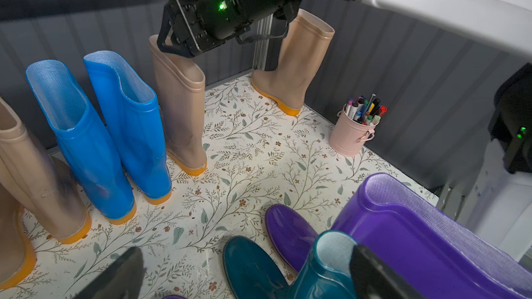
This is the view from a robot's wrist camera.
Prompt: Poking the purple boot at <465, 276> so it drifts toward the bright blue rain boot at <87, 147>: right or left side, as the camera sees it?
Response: right

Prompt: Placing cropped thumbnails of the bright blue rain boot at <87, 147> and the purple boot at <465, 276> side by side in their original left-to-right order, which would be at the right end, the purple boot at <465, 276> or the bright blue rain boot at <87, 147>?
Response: the purple boot

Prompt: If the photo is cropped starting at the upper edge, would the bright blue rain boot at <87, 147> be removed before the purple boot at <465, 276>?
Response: yes

